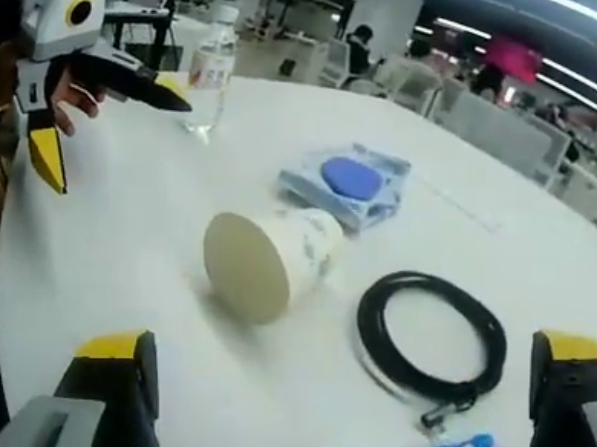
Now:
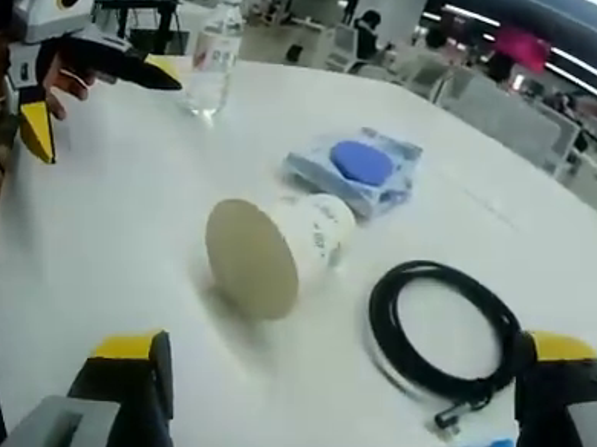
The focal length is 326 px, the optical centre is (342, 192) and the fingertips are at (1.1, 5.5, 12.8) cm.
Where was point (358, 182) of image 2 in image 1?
[347, 197]
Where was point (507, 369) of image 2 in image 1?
[492, 373]
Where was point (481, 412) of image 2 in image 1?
[466, 413]
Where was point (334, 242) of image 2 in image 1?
[323, 254]
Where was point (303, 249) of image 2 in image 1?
[294, 260]
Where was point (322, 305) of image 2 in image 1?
[312, 312]
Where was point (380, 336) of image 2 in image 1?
[368, 341]
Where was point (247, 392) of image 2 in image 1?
[239, 391]
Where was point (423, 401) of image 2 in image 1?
[410, 403]
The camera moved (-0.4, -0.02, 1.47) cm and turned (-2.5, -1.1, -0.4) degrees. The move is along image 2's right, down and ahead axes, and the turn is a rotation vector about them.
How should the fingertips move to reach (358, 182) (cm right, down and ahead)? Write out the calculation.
Same point in image 1: (347, 197)
Lens distortion: small
With the camera's turn undone = (347, 197) rotated by (2.5, 1.1, 0.4) degrees = (353, 183)
Disparity in x = 353 - 358 = -5 px, too small to triangulate
Estimated depth ~ 34.8 cm
Right of the camera = (x - centre x) * depth / focal length = (358 - 342) * 34.8 / 326 = 1.7 cm
Down from the camera = (y - centre y) * depth / focal length = (182 - 192) * 34.8 / 326 = -1.1 cm
Offset = (right, down, depth) - fingertips = (1.7, -1.1, 34.8) - (1.1, 5.5, 12.8) = (0.6, -6.6, 22.0) cm
Is that point where the fingertips would close? no
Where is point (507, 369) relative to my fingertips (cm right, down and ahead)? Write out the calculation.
Same point in image 1: (492, 373)
Lens distortion: too large to triangulate
Estimated depth ~ 19.1 cm
Right of the camera ~ 12.1 cm
Down from the camera ~ 13.1 cm
Offset = (right, down, depth) - fingertips = (12.1, 13.1, 19.1) - (1.1, 5.5, 12.8) = (11.0, 7.6, 6.3) cm
Is that point where the fingertips would close? no
